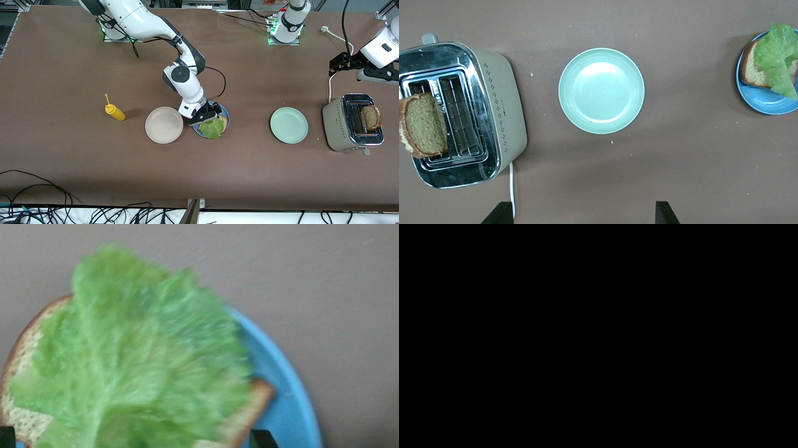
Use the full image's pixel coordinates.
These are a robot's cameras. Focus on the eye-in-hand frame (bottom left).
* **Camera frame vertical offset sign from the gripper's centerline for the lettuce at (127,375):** up
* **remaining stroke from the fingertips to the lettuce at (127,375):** 33 millimeters
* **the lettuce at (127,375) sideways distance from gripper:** 6 millimeters to the left
